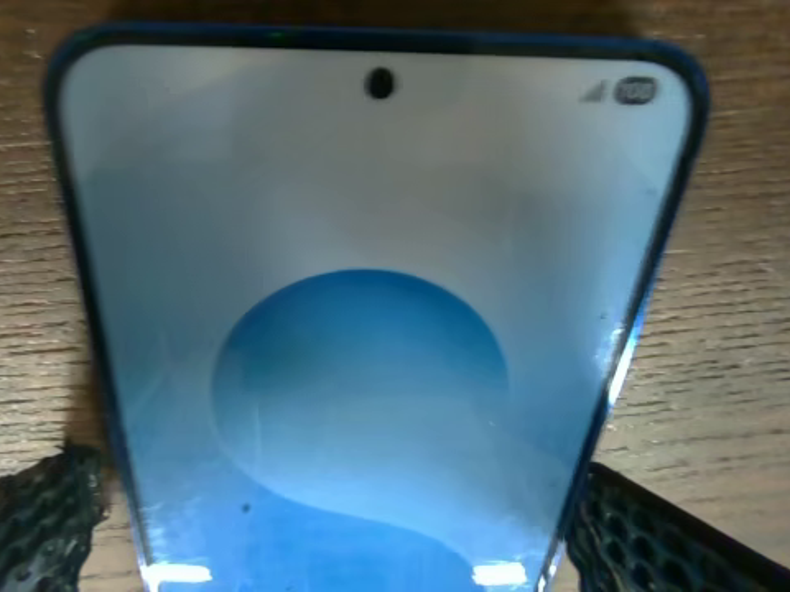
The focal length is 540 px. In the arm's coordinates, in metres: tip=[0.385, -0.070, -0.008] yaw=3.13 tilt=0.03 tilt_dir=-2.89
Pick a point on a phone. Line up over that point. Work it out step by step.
Phone: at (372, 203)
Spot straight below the gripper: (333, 485)
Offset right in the picture ≈ 0.004 m
Offset up in the picture ≈ 0.054 m
Picture right, in the arm's axes = (cos(yaw), sin(yaw)) = (cos(3.13), sin(3.13)) = (-1.000, 0.012)
Picture up, in the arm's axes = (-sin(yaw), cos(yaw)) = (-0.012, -1.000)
Move = offset right * picture right + offset up * picture up = 0.004 * (-1.000, 0.012) + 0.054 * (-0.012, -1.000) = (-0.005, -0.054) m
Target = tip + move = (0.385, -0.070) + (-0.005, -0.054) = (0.380, -0.124) m
Length of the move = sqrt((-0.005)^2 + (-0.054)^2) = 0.054 m
Lined up already (within 0.02 m)? 0.054 >= 0.02, so no
